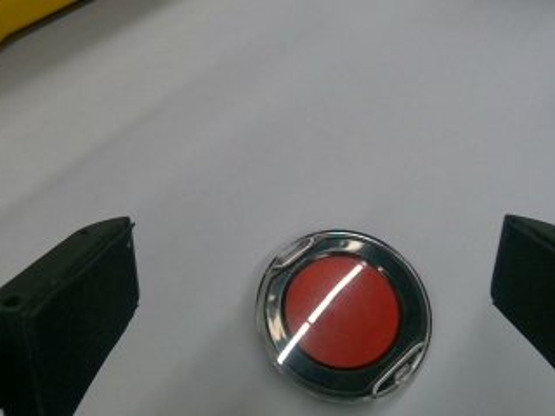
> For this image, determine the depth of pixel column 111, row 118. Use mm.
approx. 197 mm
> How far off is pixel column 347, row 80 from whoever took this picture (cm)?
approx. 20.8 cm
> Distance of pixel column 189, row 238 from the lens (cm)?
approx. 15.8 cm
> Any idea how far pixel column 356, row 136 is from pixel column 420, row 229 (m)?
approx. 0.057 m
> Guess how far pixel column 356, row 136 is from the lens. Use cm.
approx. 18.6 cm
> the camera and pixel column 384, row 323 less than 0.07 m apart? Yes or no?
no
